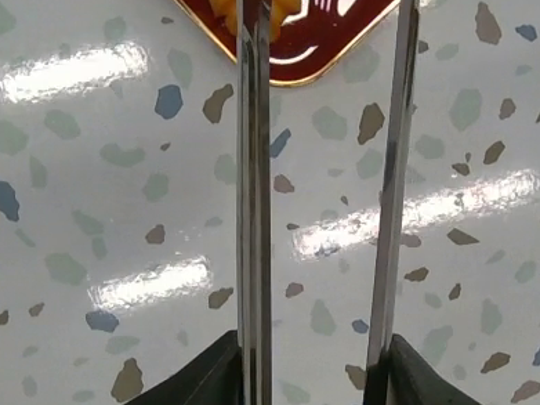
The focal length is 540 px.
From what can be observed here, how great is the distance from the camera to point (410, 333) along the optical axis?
0.947 ft

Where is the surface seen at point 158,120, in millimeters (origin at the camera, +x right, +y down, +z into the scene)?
(-51, -37, 263)

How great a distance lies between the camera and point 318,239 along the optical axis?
27.6 centimetres

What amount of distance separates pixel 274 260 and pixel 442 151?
103mm

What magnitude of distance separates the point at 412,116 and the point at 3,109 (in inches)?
7.41

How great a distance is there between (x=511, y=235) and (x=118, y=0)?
224mm

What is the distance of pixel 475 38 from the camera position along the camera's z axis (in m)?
0.26

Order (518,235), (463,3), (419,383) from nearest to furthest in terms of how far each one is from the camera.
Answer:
(419,383)
(463,3)
(518,235)

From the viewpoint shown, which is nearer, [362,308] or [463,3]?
[463,3]

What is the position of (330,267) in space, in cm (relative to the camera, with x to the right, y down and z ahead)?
(3.2, 3.4, 27.9)

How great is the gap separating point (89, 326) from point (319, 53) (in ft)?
0.58

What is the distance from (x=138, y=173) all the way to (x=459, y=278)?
0.17 m

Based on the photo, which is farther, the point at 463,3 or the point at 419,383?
the point at 463,3

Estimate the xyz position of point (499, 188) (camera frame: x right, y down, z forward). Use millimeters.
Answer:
(122, -8, 274)

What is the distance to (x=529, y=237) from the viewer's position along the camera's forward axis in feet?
0.92

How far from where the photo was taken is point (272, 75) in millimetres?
244

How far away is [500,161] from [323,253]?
105 millimetres

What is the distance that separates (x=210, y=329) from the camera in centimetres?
28.3

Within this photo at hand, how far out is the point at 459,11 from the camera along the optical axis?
257mm

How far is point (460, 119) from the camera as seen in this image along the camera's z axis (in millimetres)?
267

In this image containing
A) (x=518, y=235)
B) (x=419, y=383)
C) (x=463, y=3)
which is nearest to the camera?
(x=419, y=383)

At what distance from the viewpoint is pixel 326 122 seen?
0.870 ft

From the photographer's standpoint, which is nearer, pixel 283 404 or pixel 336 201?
pixel 336 201
